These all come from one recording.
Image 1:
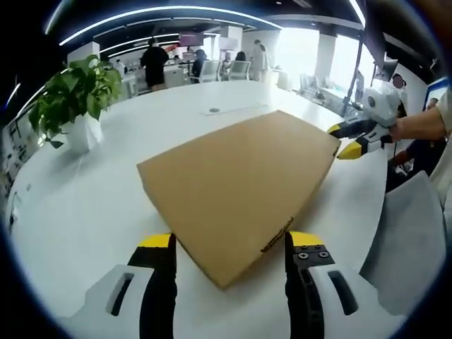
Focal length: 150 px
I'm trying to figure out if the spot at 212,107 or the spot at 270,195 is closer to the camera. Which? spot at 270,195
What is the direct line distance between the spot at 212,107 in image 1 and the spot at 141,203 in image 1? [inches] 17.4
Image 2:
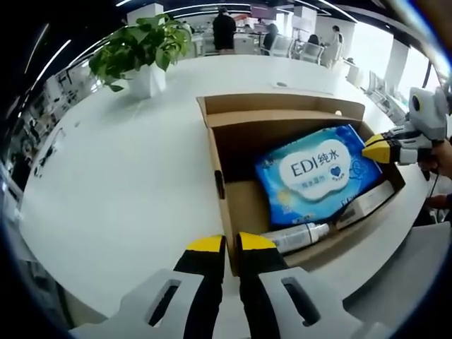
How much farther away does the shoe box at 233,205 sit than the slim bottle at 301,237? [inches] 2.1
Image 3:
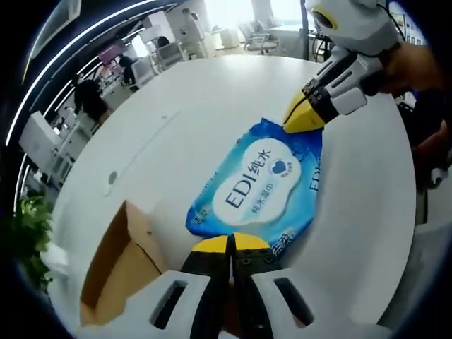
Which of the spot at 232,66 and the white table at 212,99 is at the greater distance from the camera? spot at 232,66
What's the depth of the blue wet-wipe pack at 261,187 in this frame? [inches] 6.0
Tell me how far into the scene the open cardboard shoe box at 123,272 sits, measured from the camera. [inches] 5.6
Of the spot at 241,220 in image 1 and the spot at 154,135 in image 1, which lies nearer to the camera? spot at 241,220 in image 1
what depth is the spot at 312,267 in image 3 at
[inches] 4.8
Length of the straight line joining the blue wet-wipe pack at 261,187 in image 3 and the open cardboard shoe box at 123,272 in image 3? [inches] 9.6
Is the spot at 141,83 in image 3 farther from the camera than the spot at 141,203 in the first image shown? yes
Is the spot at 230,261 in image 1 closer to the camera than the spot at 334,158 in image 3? yes
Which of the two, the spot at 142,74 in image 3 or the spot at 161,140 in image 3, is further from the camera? spot at 142,74 in image 3
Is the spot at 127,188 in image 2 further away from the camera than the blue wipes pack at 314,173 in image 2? yes
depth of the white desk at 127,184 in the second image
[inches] 8.8
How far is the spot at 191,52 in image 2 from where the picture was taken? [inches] 84.6
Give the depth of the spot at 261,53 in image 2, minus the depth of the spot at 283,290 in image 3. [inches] 80.7
